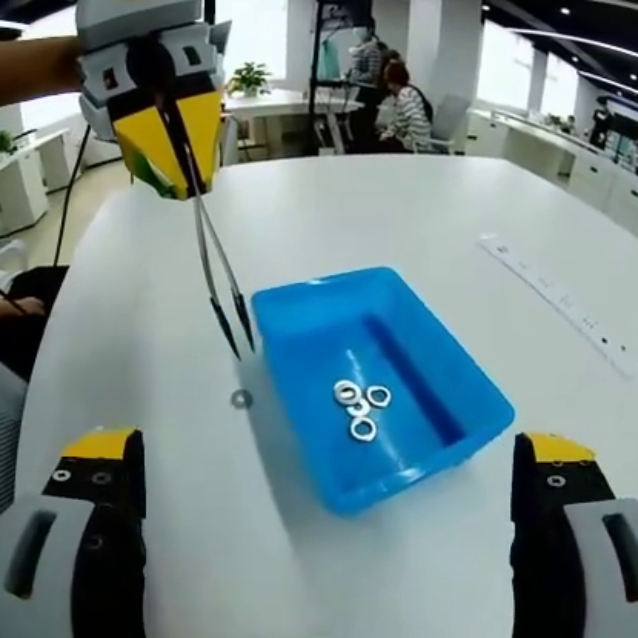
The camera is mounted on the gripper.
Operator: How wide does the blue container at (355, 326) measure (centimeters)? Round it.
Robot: about 13 cm
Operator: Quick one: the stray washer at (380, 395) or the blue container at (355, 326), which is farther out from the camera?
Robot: the blue container
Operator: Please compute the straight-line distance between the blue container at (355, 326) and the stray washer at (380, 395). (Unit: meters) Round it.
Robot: about 0.07 m
